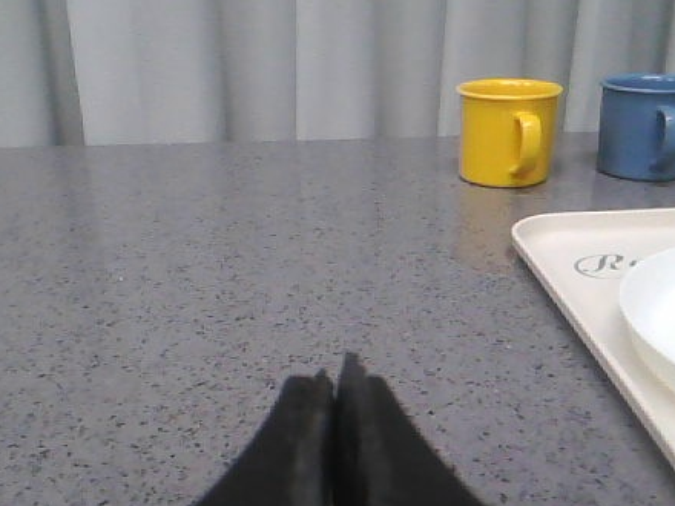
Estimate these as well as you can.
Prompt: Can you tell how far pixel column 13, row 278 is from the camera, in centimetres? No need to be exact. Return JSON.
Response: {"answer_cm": 42}

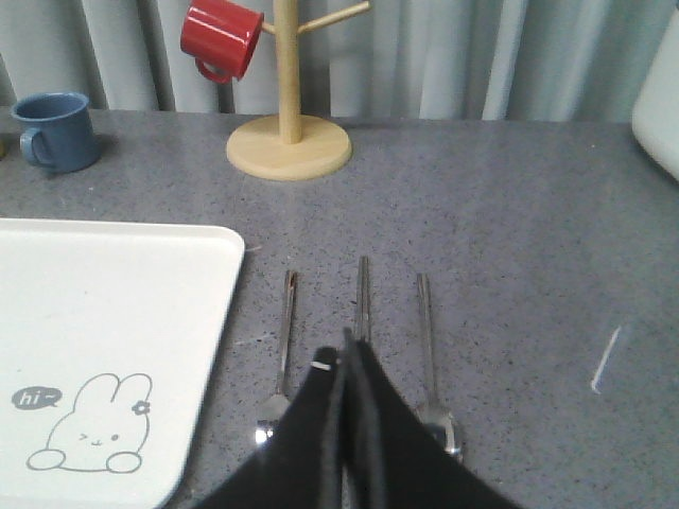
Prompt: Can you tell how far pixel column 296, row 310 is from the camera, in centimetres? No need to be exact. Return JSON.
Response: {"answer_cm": 42}

